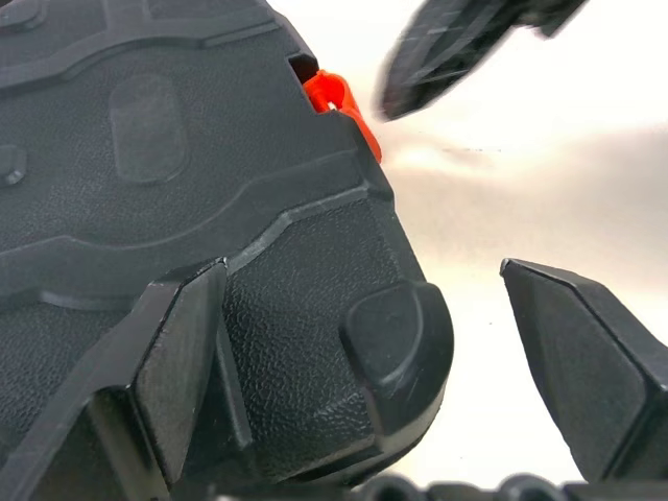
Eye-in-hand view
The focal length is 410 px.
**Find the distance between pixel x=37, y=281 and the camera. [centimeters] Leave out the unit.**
11

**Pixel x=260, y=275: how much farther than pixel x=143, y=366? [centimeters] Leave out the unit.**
5

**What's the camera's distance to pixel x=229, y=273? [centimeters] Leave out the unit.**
11

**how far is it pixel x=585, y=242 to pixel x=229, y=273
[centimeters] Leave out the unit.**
15

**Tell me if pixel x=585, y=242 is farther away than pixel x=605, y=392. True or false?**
True

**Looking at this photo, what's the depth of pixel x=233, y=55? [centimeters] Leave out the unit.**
16

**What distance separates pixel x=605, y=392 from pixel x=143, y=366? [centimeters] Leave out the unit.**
7

